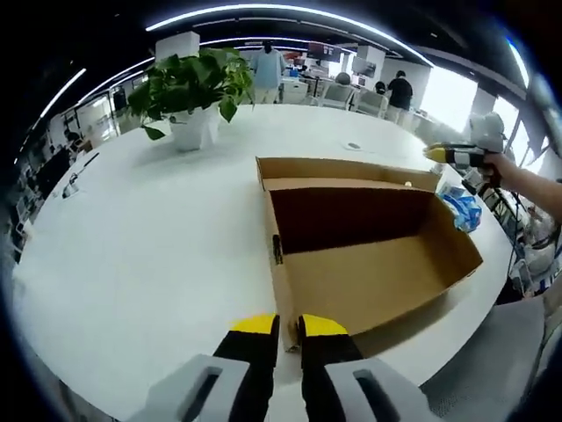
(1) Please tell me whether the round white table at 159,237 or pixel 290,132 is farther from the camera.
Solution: Pixel 290,132.
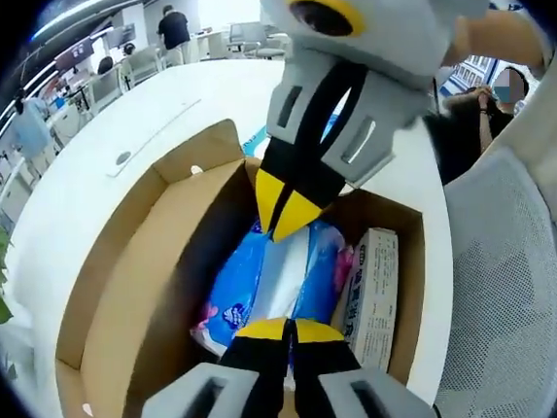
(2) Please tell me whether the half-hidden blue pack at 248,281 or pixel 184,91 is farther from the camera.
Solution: Pixel 184,91.
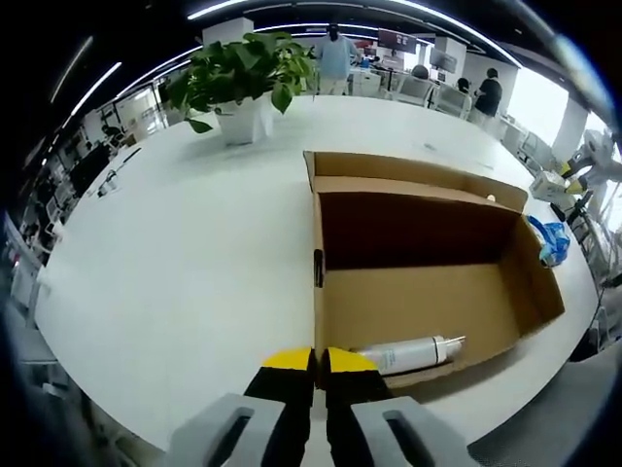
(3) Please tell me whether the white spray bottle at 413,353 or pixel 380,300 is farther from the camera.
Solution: Pixel 380,300.
